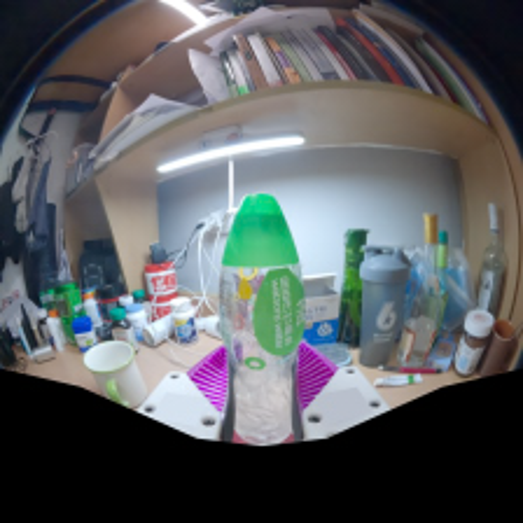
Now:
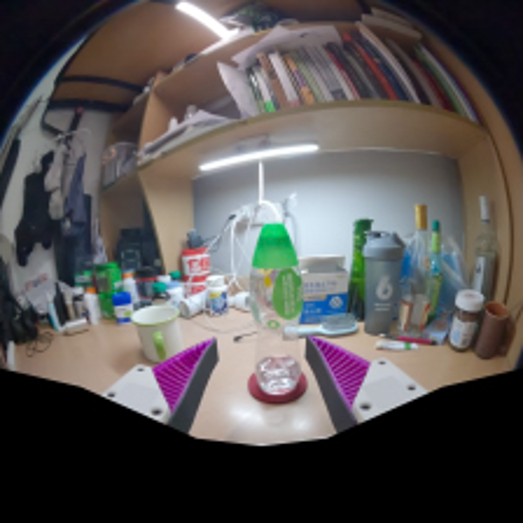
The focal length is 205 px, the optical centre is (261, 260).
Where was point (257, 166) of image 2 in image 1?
[227, 165]
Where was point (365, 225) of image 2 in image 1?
[360, 237]
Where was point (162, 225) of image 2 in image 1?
[121, 237]
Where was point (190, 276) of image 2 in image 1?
[154, 296]
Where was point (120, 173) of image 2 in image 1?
[80, 179]
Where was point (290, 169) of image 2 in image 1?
[267, 169]
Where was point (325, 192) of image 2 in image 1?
[308, 196]
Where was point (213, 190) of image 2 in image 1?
[181, 195]
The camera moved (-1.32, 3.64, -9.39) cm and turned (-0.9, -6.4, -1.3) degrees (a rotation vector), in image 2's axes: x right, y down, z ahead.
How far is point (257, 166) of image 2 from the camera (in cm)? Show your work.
In image 1: (227, 165)
Lens distortion: too large to triangulate
Depth by eye ≈ 73.5 cm
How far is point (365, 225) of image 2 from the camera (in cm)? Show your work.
In image 1: (360, 237)
Lens distortion: too large to triangulate
Depth by eye ≈ 43.7 cm
